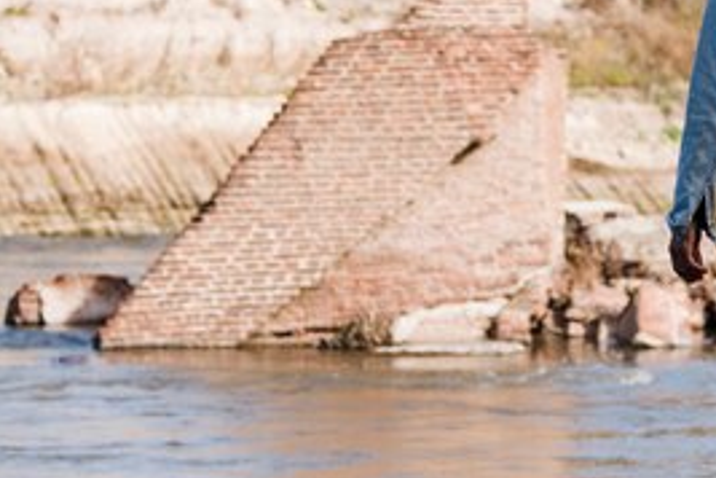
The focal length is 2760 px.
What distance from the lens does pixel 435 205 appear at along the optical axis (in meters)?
19.6

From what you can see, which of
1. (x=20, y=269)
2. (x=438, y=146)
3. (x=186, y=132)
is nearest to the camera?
(x=438, y=146)

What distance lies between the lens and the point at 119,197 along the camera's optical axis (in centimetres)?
3693

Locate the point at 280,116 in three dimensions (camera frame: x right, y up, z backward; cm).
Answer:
(-56, 88, -1989)

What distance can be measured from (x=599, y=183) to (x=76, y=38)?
8.37 m

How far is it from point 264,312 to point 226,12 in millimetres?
22767

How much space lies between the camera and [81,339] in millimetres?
21062

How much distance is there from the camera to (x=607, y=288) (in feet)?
68.6

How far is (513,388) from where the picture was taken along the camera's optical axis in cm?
1703

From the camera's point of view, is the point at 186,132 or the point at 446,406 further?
the point at 186,132

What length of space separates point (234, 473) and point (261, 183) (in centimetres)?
675

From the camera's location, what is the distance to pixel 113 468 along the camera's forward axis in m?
13.4

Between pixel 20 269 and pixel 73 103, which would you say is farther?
pixel 73 103

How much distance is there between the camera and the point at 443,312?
19.8m

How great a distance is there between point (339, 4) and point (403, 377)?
26.0 meters

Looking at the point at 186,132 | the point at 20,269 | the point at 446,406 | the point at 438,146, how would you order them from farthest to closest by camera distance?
1. the point at 186,132
2. the point at 20,269
3. the point at 438,146
4. the point at 446,406

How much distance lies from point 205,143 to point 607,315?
1821 cm

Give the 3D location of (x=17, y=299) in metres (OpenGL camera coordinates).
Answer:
(-2.78, -0.49, -22.70)

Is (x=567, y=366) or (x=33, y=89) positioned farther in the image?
(x=33, y=89)

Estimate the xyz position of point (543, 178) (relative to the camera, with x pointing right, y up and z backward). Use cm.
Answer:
(134, 44, -1998)

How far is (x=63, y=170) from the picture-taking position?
37.1 meters

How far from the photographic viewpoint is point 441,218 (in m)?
19.6

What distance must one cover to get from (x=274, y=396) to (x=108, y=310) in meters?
6.39
